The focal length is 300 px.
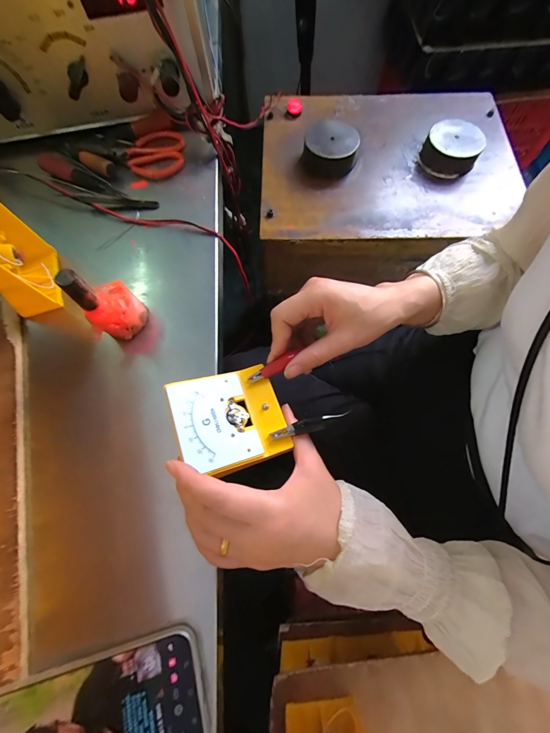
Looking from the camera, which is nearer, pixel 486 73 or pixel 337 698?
pixel 337 698

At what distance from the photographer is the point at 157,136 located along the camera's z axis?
0.401 meters

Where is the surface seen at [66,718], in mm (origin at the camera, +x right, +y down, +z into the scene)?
(-141, 239, 201)

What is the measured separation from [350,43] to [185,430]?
1.524 m

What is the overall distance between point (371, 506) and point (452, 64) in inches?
52.75

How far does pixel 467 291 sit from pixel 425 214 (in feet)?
0.898

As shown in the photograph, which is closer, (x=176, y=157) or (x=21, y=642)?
(x=21, y=642)

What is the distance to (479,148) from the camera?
19.64 inches

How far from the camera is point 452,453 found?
0.408 m

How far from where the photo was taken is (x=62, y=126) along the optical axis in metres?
0.391

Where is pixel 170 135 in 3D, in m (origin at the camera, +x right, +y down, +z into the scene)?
(-0.140, -0.308, 0.396)

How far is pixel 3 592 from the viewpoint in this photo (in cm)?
23.6

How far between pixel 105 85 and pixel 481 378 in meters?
0.563

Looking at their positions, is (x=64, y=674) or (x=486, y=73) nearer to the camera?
(x=64, y=674)

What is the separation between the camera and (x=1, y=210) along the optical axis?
283 millimetres

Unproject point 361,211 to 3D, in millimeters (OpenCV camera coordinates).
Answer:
(147, -262, 502)

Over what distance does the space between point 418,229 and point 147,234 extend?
1.358ft

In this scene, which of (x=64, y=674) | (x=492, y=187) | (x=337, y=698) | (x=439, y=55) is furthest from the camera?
(x=439, y=55)

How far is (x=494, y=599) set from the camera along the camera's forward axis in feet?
0.702

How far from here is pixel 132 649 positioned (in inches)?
8.49

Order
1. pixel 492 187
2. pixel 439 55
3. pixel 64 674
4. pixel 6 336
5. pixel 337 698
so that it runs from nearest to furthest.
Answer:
pixel 64 674
pixel 6 336
pixel 337 698
pixel 492 187
pixel 439 55

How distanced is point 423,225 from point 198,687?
61.6cm

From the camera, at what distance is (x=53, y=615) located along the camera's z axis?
291 millimetres
